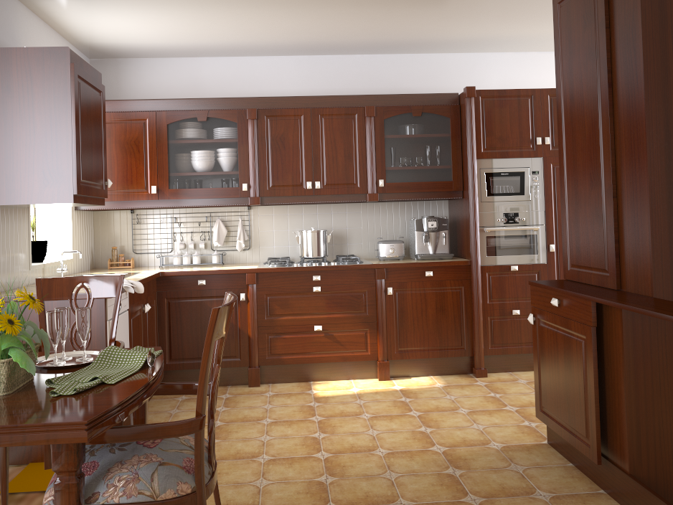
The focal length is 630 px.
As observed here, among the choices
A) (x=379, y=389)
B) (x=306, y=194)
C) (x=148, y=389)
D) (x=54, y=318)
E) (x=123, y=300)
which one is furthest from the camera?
(x=306, y=194)

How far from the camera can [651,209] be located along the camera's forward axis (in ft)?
7.98

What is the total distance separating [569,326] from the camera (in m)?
2.76

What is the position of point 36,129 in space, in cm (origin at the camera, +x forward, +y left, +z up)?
(307, 148, 61)

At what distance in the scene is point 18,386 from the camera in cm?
152

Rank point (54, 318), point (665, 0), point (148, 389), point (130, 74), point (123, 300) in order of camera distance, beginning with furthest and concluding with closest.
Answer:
1. point (130, 74)
2. point (123, 300)
3. point (665, 0)
4. point (54, 318)
5. point (148, 389)

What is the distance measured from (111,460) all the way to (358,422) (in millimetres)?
2232

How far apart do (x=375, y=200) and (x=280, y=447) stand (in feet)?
6.37

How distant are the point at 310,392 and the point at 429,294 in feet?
3.51

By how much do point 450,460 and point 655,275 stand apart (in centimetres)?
125

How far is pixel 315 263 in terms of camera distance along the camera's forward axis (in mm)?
4462

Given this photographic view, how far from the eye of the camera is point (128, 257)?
16.1 ft

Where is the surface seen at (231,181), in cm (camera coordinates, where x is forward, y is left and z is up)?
(450, 75, 51)

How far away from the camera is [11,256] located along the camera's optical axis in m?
3.39

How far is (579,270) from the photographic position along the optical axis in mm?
3014

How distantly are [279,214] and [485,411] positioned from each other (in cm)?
218

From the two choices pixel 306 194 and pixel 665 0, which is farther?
pixel 306 194

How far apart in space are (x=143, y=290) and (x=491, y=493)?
2.05 meters

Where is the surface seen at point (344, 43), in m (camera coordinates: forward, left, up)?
(4.64, -0.06, 1.56)

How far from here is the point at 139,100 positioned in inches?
174

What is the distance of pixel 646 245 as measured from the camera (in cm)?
247

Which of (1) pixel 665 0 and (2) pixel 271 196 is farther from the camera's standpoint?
(2) pixel 271 196

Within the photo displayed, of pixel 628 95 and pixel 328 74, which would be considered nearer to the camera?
pixel 628 95
